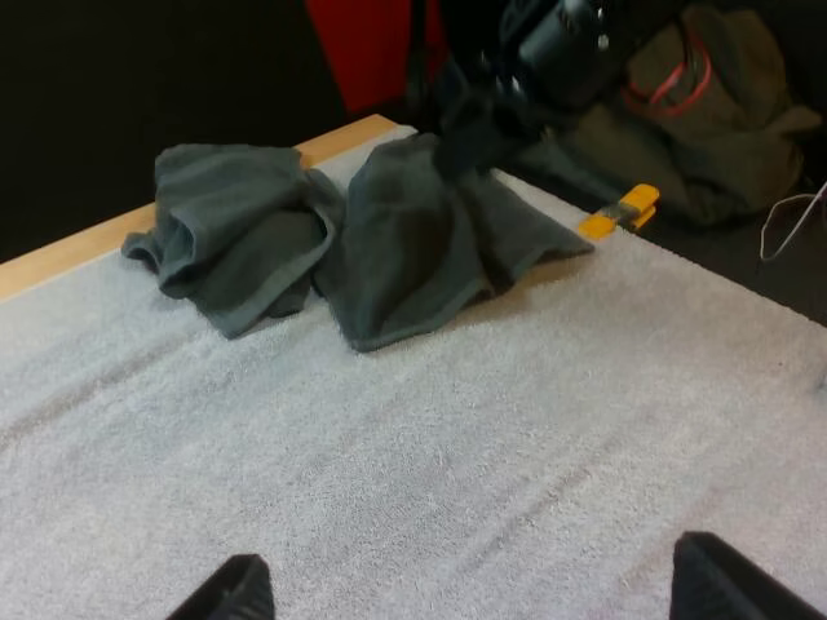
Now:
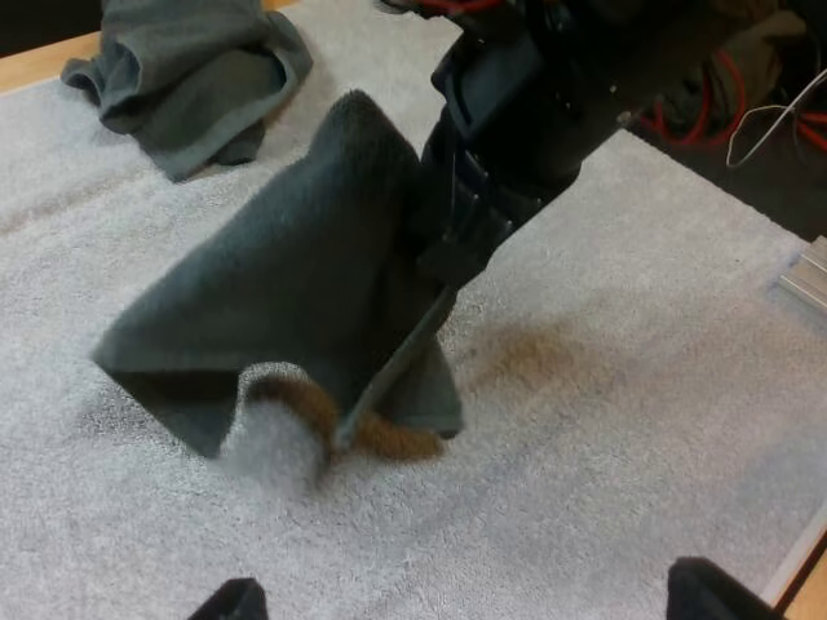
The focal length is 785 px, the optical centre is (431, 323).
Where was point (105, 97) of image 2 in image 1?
[163, 268]
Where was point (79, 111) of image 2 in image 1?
[139, 281]
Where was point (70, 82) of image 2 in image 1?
[130, 255]
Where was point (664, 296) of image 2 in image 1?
[711, 407]
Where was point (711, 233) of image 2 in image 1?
[750, 338]
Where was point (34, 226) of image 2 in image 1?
[102, 395]
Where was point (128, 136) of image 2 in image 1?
[185, 300]
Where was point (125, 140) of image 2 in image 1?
[183, 304]
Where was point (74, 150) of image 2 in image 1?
[136, 318]
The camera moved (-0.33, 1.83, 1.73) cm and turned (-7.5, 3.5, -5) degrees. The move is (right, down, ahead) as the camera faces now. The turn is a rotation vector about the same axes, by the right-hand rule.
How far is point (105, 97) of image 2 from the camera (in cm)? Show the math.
Match in image 1: (163, 268)
Lens distortion: small
Without the rotation = (163, 268) rotated by (7.5, -3.5, 5) degrees = (113, 134)
Parallax in y = 134 - 97 = 37 px
Pixels from centre = 134 - 323 = -189 px
Depth = (focal length · move down - pixels from centre · move ahead) / parallax = (785 · 1.83 - (-189) · 1.73) / 37 = (1436.55 - (-326.97)) / 37 = 1763.52 / 37 = 47.7 cm
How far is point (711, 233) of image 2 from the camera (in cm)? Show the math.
Match in image 1: (750, 338)
Lens distortion: small
Without the rotation = (750, 338) rotated by (7.5, -3.5, 5) degrees = (698, 261)
Parallax in y = 261 - 233 = 28 px
Pixels from centre = 261 - 323 = -62 px
Depth = (focal length · move down - pixels from centre · move ahead) / parallax = (785 · 1.83 - (-62) · 1.73) / 28 = (1436.55 - (-107.26)) / 28 = 1543.81 / 28 = 55.1 cm
